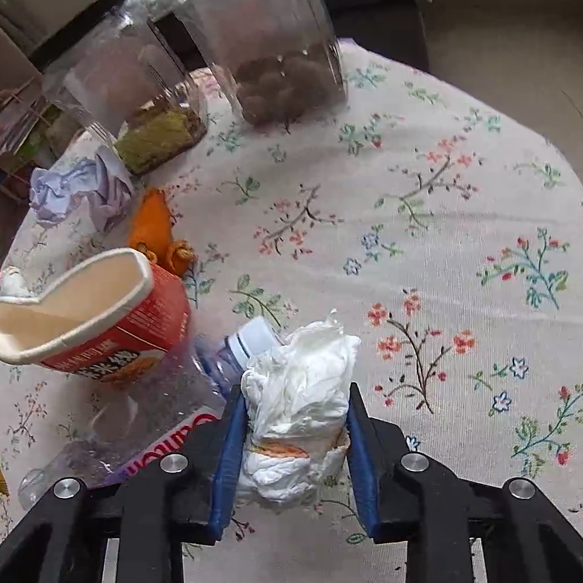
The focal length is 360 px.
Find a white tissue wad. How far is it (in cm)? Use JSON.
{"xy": [295, 388], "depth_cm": 9.8}
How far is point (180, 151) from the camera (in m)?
0.287
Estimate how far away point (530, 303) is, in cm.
14.9
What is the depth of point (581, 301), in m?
0.139
